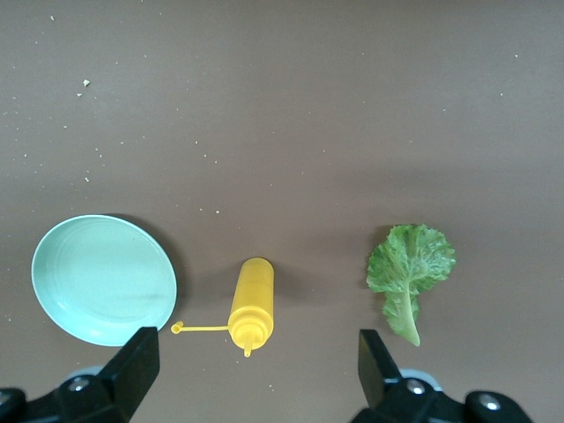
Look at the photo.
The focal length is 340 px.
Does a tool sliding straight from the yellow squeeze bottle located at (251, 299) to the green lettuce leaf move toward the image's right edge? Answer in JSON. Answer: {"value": "yes"}
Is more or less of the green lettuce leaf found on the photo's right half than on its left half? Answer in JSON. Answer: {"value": "more"}
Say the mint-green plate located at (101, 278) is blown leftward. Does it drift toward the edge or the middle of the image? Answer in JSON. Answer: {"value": "the edge"}
